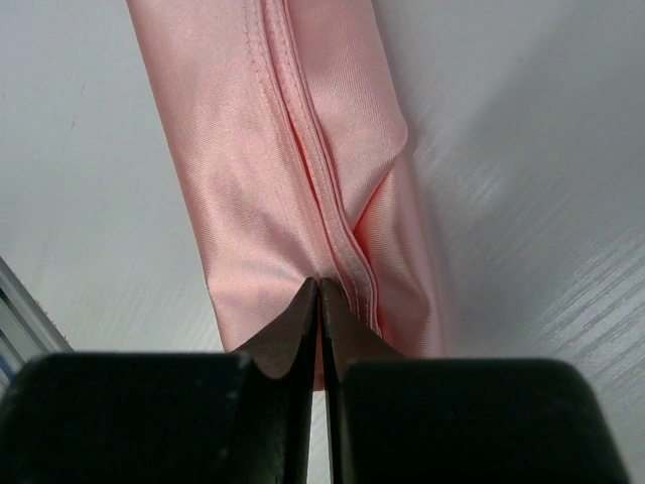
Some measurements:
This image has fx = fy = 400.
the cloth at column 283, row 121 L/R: left
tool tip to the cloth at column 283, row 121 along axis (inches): 1.4
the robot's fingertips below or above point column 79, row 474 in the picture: above
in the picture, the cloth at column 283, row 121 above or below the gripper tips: above
